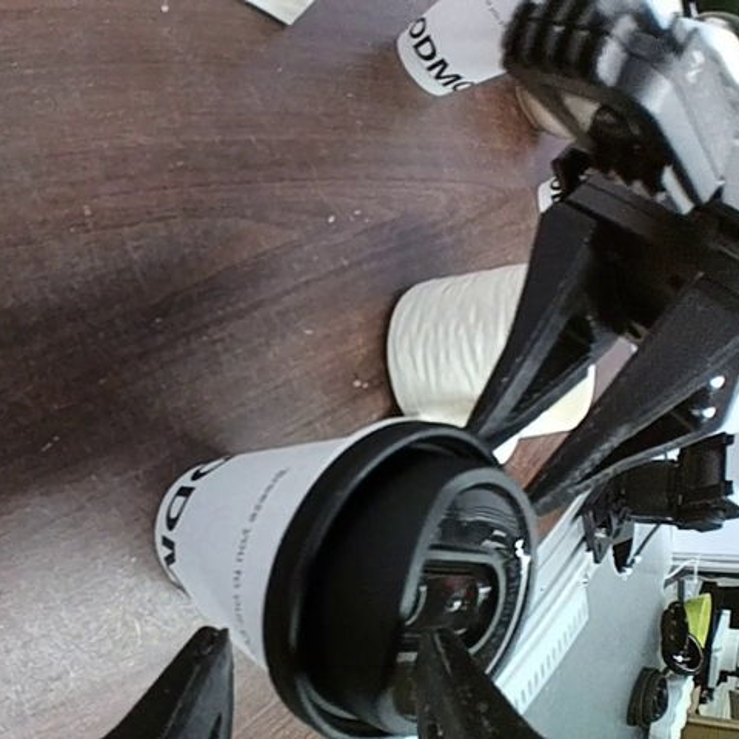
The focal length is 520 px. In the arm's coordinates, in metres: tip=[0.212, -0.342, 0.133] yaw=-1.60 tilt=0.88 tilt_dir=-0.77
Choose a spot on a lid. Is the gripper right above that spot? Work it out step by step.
Lid: at (408, 591)
Where the gripper would land: (293, 640)
Offset right in the picture ≈ 0.013 m
Offset up in the picture ≈ 0.012 m
Picture right, in the arm's axes = (cos(yaw), sin(yaw)) = (cos(-1.60), sin(-1.60)) = (-0.029, -1.000)
Picture up, in the arm's axes = (-sin(yaw), cos(yaw)) = (1.000, -0.029)
Move = offset right × picture right + offset up × picture up = 0.013 × (-0.029, -1.000) + 0.012 × (1.000, -0.029) = (0.012, -0.013) m
New position = tip + move = (0.212, -0.342) + (0.012, -0.013) = (0.224, -0.355) m
Length of the move = √(0.012² + (-0.013)²) = 0.018 m
Lined up (within 0.02 m)? 0.018 < 0.02, so yes
